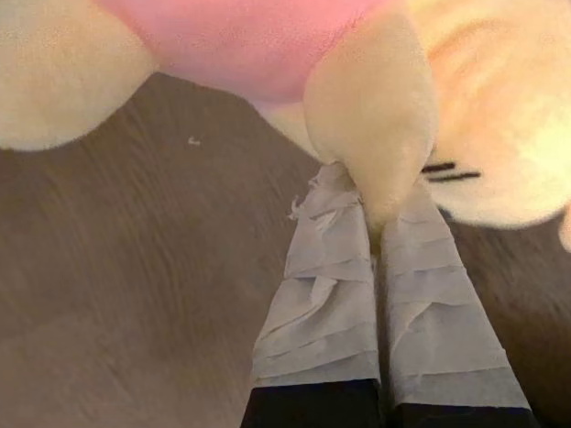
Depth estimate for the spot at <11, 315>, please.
59.4 cm

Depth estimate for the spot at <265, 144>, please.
63.0 cm

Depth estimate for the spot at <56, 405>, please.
61.0 cm

